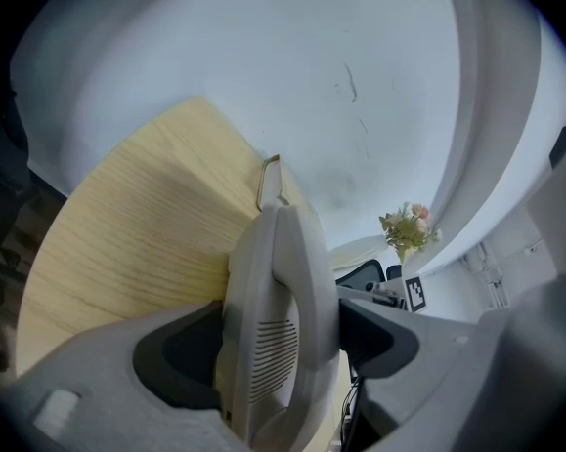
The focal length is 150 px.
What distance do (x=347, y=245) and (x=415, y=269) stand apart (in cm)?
152.7

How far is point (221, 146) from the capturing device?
203mm

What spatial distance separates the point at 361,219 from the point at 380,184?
7.40 inches

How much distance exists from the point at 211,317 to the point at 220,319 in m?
0.012

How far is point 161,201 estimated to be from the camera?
0.099m

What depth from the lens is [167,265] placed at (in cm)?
8.7

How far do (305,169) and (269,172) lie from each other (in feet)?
0.468

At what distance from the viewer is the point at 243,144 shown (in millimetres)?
279

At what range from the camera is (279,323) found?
87 mm

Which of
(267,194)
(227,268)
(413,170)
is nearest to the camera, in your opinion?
(227,268)

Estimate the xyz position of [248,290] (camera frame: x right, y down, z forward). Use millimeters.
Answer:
(-21, 40, 85)

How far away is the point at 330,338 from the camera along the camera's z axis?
0.070m

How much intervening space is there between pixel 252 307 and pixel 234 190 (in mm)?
154

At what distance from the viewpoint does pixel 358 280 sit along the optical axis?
998 mm

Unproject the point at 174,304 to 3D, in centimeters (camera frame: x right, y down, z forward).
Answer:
(-7.3, 5.2, 8.0)

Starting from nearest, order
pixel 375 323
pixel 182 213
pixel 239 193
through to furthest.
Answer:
pixel 375 323 < pixel 182 213 < pixel 239 193

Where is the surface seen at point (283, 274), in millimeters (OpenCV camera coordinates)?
(0, 29, 86)

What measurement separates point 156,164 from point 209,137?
113mm

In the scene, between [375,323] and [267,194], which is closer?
[375,323]

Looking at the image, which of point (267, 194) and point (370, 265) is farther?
point (370, 265)

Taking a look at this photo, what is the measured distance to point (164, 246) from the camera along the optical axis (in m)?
0.090

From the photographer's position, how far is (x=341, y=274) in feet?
3.354

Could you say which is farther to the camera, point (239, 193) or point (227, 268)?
point (239, 193)
